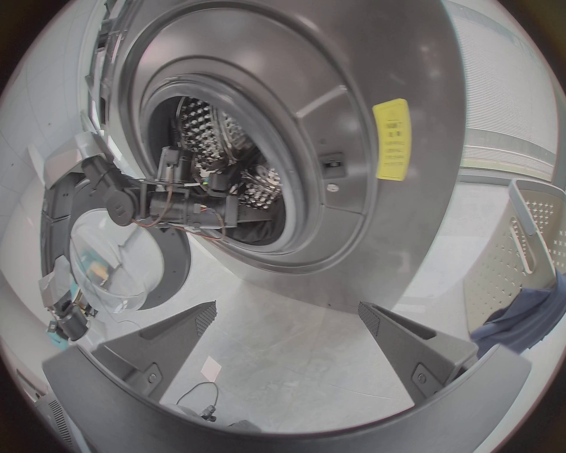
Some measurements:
is the spot at pixel (307, 277) more distant from the lens than the spot at pixel (165, 308) No.
Let me know the depth of the spot at pixel (370, 240). [millimetres] Digits only. 149
Where along the depth axis is the spot at pixel (303, 257), counting from the camera? [millimetres] Digits only. 252
So how far away from us is the spot at pixel (362, 210) in this picture? [millimetres] Digits only. 129
